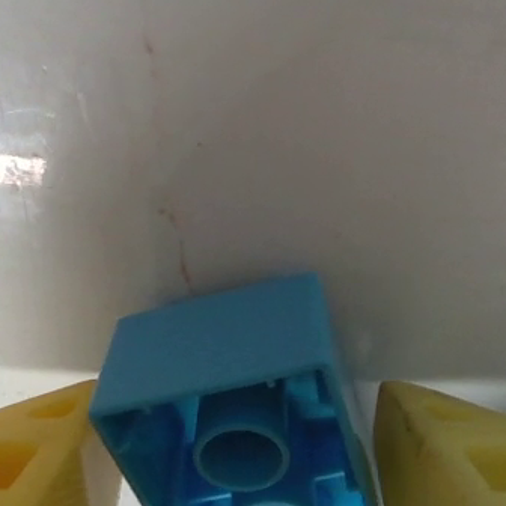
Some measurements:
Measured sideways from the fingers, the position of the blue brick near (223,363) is 0.4 cm left.
